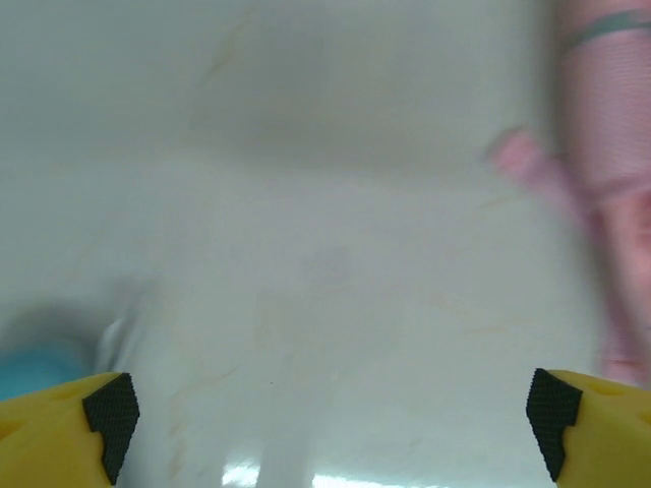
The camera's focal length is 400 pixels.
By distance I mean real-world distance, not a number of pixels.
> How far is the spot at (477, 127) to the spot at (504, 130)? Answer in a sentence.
Measured in 3D, the distance from the spot at (477, 127) to the spot at (504, 130) is 16 millimeters.
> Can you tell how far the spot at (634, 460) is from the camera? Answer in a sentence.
The camera is separated from the spot at (634, 460) by 64 millimeters.
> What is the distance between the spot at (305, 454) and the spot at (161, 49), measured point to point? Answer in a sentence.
The distance separating the spot at (305, 454) and the spot at (161, 49) is roughly 263 millimeters.
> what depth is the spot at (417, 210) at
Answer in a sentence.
The spot at (417, 210) appears at a camera distance of 241 millimeters.
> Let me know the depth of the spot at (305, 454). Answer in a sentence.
In camera coordinates, the spot at (305, 454) has a depth of 234 millimeters.
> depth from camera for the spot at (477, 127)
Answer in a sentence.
The z-distance from the camera to the spot at (477, 127) is 244 millimeters.
